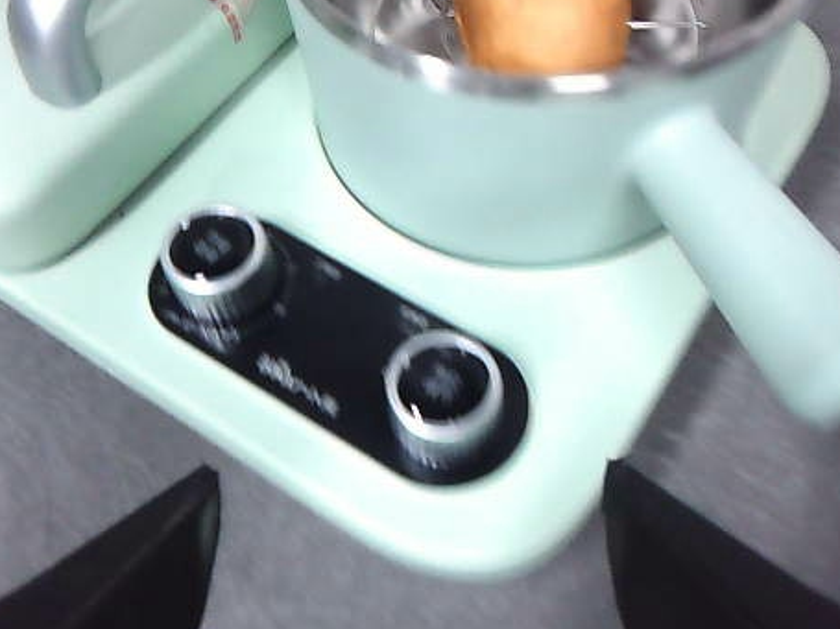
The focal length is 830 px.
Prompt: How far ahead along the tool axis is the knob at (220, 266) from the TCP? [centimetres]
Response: 13.8 centimetres

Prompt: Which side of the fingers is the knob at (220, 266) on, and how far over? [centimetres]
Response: left by 5.9 centimetres

